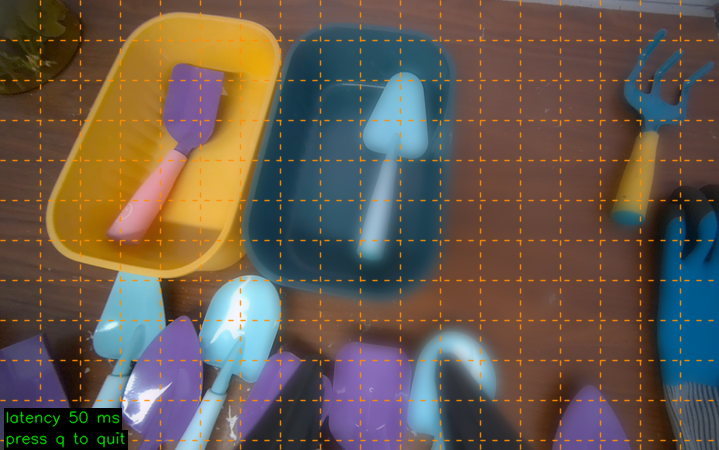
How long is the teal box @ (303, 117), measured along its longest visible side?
251 mm
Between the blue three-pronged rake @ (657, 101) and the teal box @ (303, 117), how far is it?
424 mm
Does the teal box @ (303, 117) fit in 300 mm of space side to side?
yep
